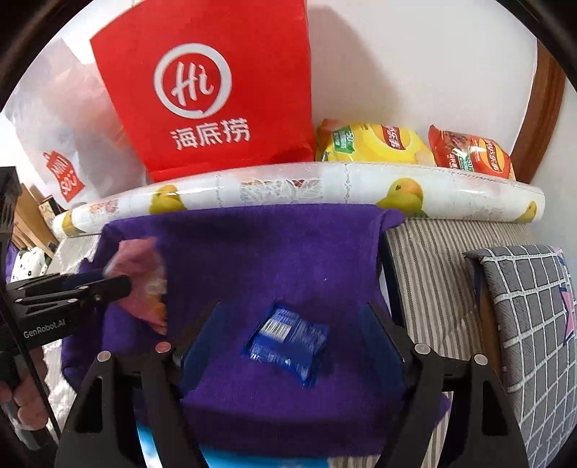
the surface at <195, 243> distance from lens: 0.224 m
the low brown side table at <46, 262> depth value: Not visible
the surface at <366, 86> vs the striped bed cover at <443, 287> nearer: The striped bed cover at <443, 287>
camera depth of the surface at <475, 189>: 0.186 m
